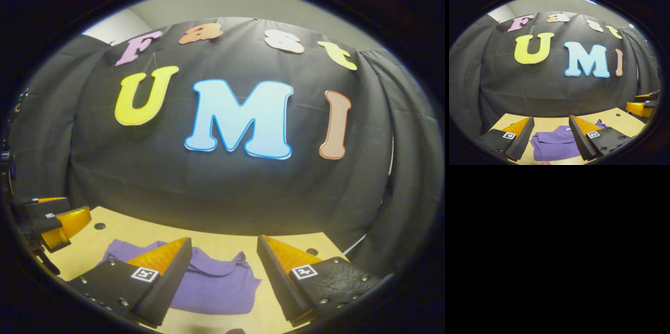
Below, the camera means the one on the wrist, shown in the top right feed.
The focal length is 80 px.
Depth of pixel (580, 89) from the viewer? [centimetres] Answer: Looking through the camera, pixel (580, 89) is about 54.6 centimetres away.
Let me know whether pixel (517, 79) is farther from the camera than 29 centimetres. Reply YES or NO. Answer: YES
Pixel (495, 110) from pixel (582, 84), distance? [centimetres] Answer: The direct distance between pixel (495, 110) and pixel (582, 84) works out to 89.2 centimetres.
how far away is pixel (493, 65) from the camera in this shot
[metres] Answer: In this image, the depth of pixel (493, 65) is roughly 0.494 metres.
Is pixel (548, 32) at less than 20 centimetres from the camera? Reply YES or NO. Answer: NO
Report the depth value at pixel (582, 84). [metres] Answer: In this image, the depth of pixel (582, 84) is roughly 0.544 metres.
